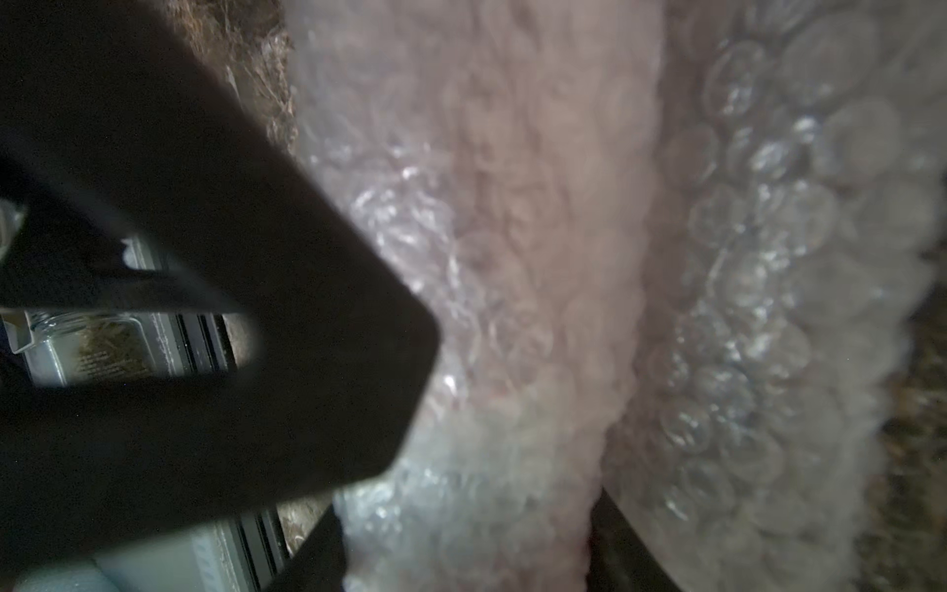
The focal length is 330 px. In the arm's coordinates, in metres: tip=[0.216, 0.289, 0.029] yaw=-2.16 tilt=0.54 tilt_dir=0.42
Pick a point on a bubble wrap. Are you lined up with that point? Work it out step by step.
Bubble wrap: pixel (794, 223)
Spot straight below the gripper: (500, 444)
Gap right in the picture ≈ 0.065 m
Gap up in the picture ≈ 0.069 m
Picture right, in the arm's axes = (cos(yaw), sin(yaw)) = (cos(-2.16), sin(-2.16)) = (-0.556, -0.831)
Picture up, in the arm's axes = (-sin(yaw), cos(yaw)) = (0.831, -0.556)
Move = gap right * picture right + gap up * picture up = 0.065 * (-0.556, -0.831) + 0.069 * (0.831, -0.556) = (0.021, -0.092) m
Goal = tip + move = (0.216, 0.289) + (0.021, -0.092) = (0.237, 0.197) m
Length of the move = sqrt(0.021^2 + (-0.092)^2) = 0.094 m
Lined up (within 0.02 m)? 0.094 >= 0.02, so no
